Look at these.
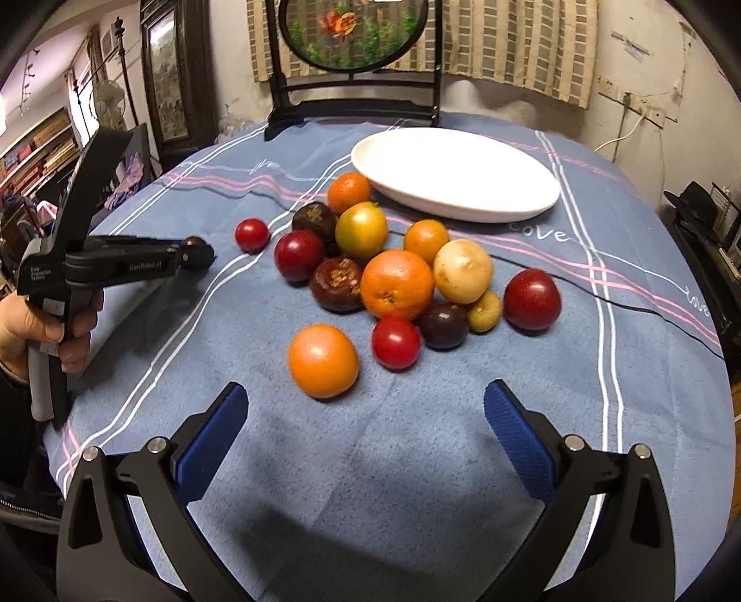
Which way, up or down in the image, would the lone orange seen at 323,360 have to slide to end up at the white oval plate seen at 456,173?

Up.

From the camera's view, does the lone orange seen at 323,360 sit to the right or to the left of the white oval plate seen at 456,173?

Left.

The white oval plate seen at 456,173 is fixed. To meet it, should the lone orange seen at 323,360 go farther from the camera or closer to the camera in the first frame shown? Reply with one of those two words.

Farther.

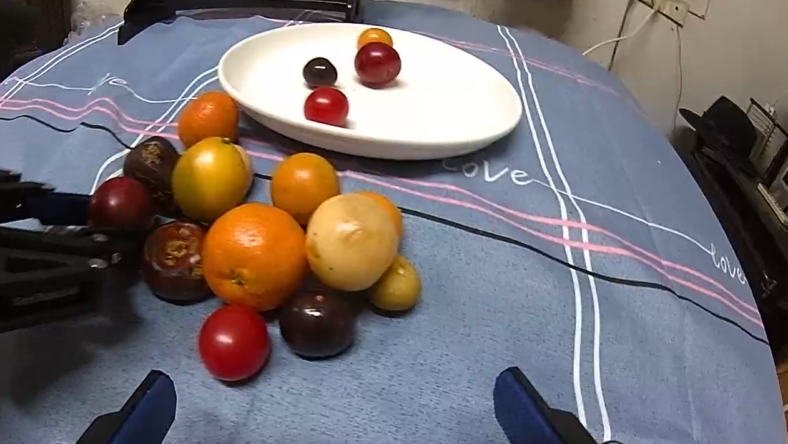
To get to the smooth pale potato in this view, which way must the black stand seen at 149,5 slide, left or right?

Right.

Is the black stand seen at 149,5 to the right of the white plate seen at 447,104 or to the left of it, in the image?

Left.

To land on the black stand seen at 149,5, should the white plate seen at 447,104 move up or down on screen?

Up.

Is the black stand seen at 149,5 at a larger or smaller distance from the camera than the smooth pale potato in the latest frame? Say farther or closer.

Farther.

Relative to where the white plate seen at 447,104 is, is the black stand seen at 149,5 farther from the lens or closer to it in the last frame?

Farther.

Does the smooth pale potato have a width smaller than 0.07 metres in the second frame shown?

Yes.

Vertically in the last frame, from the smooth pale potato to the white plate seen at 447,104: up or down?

Up.

